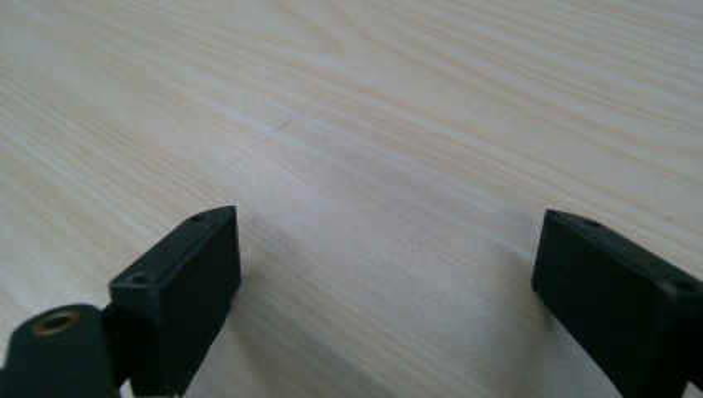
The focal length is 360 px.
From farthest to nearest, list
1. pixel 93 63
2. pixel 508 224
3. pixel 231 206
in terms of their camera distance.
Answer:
1. pixel 93 63
2. pixel 508 224
3. pixel 231 206

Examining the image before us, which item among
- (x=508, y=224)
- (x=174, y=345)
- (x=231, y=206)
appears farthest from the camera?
(x=508, y=224)

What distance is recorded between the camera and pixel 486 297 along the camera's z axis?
0.100 m

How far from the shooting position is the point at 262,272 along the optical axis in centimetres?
10.3

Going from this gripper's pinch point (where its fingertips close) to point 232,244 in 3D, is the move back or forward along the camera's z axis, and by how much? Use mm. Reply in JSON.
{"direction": "back", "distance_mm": 35}

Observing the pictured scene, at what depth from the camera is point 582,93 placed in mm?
137

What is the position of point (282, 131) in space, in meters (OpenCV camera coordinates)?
(-0.024, -0.024, 0.128)

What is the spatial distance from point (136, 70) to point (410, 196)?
4.68 inches

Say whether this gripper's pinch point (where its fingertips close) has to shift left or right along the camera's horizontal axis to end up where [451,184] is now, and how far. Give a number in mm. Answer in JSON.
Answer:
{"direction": "right", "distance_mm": 24}

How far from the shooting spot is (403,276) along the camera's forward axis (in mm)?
103

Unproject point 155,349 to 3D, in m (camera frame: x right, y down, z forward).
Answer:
(-0.030, 0.023, 0.054)

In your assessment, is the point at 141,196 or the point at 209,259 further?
the point at 141,196

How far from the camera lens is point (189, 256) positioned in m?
0.061

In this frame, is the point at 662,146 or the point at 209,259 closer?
the point at 209,259

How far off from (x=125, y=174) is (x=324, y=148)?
0.067 meters

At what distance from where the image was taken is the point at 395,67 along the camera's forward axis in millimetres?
143

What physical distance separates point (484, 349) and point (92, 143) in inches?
5.61

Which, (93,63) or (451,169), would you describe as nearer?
(451,169)

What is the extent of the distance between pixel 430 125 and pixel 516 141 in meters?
0.030

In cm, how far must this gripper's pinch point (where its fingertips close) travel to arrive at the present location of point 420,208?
1.3

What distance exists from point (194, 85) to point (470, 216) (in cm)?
11.2

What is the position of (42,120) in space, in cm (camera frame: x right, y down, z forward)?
(-11.2, -2.9, 13.0)

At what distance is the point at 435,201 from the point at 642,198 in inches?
2.64

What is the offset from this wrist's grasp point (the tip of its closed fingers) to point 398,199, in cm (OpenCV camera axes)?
(0.6, -0.6, 0.2)

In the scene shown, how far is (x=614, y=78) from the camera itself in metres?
0.141

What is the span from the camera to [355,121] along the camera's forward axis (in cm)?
13.0

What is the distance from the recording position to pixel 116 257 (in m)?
0.105
